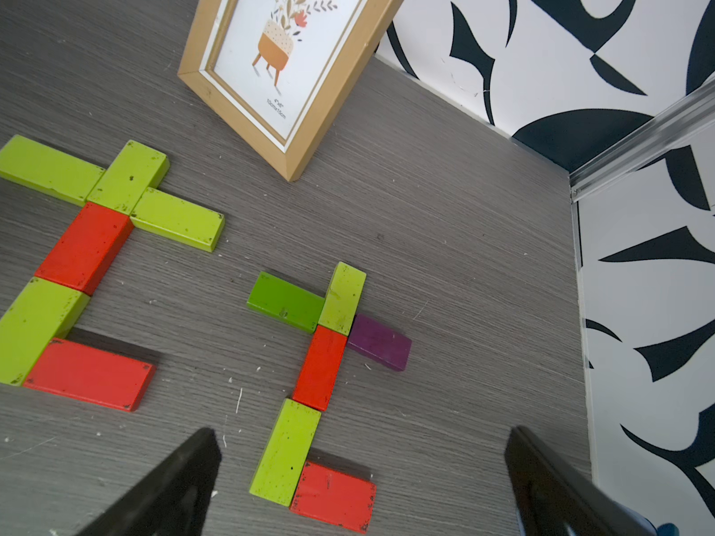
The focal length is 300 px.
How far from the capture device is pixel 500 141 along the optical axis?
0.46 meters

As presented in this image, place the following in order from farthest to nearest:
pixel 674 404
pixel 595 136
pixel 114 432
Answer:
pixel 595 136 > pixel 674 404 > pixel 114 432

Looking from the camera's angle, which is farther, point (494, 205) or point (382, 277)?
point (494, 205)

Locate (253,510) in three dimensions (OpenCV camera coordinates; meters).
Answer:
(-0.072, 0.159, 0.212)

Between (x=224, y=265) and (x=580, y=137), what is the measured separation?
1.785 feet

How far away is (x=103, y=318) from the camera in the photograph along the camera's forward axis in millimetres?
224

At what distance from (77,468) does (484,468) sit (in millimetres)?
310

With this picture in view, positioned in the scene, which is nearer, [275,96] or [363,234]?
[275,96]

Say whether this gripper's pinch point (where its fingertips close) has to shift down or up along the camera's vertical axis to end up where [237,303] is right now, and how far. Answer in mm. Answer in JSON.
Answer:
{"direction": "up", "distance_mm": 24}

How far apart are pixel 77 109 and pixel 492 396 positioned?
45.9 centimetres

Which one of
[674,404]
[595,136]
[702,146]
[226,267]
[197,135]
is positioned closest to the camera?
[226,267]

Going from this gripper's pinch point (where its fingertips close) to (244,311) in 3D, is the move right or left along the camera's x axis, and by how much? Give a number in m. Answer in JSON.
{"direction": "left", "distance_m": 0.098}

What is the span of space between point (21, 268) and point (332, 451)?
258 mm

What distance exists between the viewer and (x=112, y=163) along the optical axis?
0.25 metres

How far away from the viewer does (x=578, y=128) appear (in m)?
0.45

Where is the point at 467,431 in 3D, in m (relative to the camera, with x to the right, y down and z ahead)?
(0.104, 0.144, 0.278)

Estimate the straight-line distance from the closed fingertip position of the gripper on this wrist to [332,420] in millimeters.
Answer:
166

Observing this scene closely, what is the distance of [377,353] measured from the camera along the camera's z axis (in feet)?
0.87

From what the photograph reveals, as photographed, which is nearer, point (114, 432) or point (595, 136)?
point (114, 432)

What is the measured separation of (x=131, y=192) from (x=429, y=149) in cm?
32.7

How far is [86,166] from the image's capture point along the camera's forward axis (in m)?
0.24

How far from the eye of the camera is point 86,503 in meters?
0.19

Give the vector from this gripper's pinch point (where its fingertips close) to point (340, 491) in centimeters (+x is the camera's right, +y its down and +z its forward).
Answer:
(-1.7, 10.4, 12.7)

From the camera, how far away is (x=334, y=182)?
12.81 inches

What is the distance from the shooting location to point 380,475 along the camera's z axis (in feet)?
0.80

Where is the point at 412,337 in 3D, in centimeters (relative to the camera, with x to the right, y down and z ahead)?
(5.4, 6.4, 29.3)

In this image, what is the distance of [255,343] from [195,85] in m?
0.23
